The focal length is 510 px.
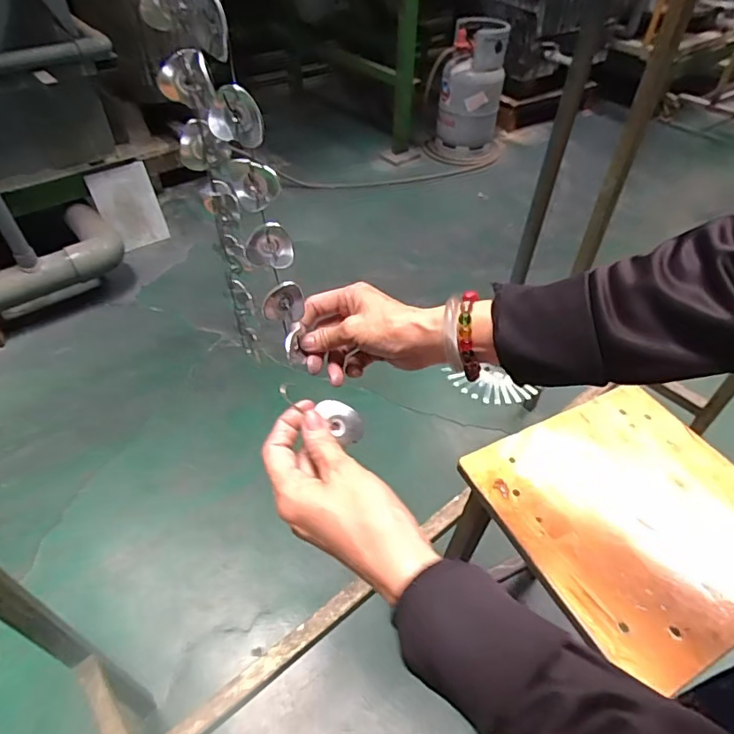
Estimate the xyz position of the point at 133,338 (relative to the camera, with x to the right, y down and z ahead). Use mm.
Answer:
(-751, -92, 1647)

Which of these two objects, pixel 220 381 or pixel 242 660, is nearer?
pixel 242 660

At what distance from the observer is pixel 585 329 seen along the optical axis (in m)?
0.349

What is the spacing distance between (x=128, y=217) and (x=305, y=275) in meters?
0.716

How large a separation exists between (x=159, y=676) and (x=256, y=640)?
19.5cm

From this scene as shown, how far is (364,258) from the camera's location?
1.939m

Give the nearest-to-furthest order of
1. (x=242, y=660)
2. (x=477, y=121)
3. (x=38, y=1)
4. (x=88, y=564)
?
1. (x=242, y=660)
2. (x=88, y=564)
3. (x=38, y=1)
4. (x=477, y=121)

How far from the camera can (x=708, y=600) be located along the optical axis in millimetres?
520

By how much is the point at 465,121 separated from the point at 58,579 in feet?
7.792

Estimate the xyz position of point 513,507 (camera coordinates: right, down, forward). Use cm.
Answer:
(16.8, 16.1, 58.9)

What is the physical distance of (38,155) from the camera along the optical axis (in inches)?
66.88

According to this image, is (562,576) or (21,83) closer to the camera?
(562,576)

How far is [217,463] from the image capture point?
52.95 inches

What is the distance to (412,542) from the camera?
0.897 feet

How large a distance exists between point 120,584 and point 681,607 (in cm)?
107.6

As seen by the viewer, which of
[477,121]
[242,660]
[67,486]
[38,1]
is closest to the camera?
[242,660]

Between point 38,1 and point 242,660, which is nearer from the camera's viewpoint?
point 242,660

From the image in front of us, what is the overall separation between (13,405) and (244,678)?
1181 mm

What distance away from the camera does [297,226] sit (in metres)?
2.071

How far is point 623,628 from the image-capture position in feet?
1.636

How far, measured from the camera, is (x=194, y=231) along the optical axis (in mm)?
2135

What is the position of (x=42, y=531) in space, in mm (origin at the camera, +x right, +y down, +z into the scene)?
(-793, 400, 1251)

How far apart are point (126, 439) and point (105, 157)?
1093 millimetres
